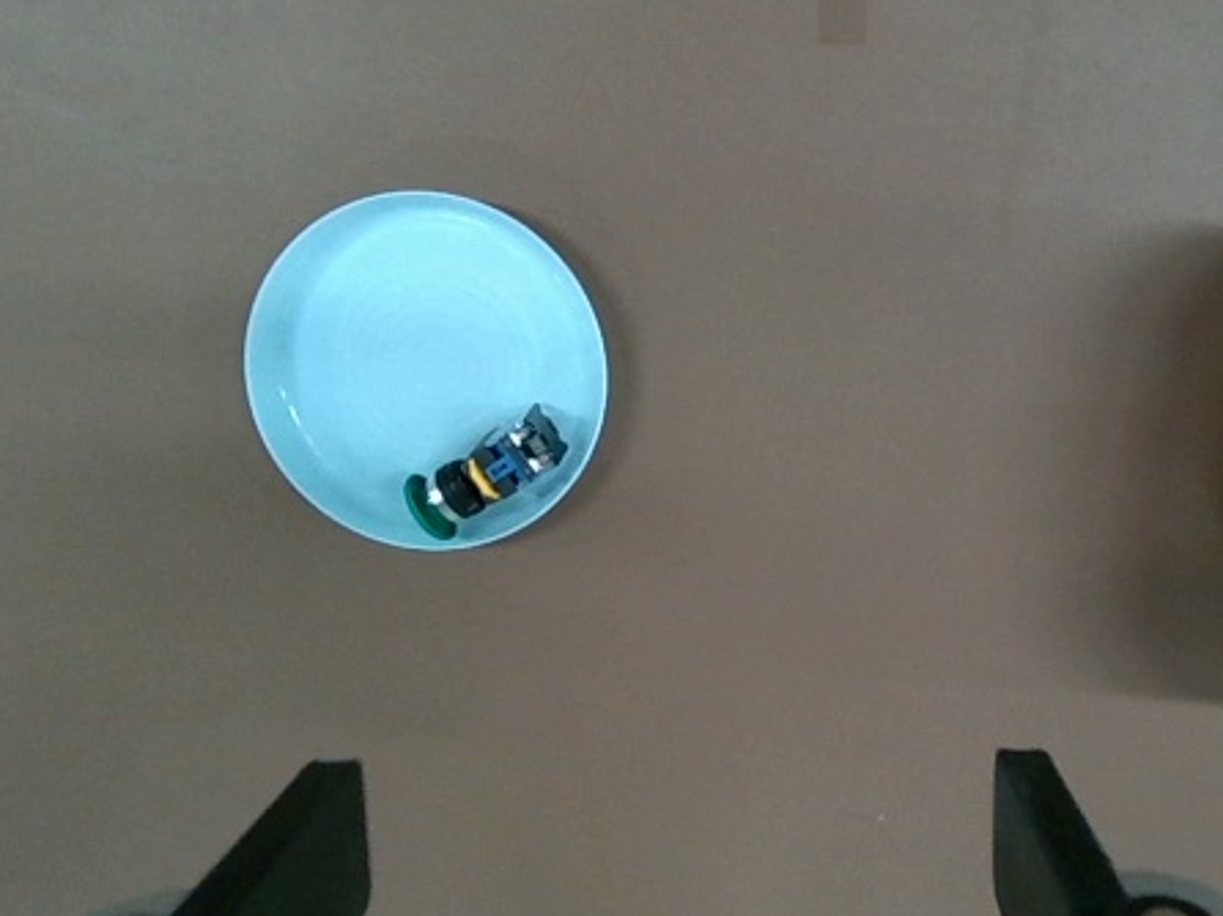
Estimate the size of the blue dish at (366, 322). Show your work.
Actual size ~ 18.6 cm
Edge pixels: (245, 371), (607, 371)
Size in the image = 607 - 245 = 362 px
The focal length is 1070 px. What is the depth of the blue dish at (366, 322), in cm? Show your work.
Distance from the camera = focal length * actual size / size in the image = 1070 * 18.6 / 362 = 55.0 cm
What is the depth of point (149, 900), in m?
0.611
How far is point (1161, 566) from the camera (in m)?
0.562
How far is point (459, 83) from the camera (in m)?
0.526
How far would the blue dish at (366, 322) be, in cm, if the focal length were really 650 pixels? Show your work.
Distance from the camera = focal length * actual size / size in the image = 650 * 18.6 / 362 = 33.4 cm
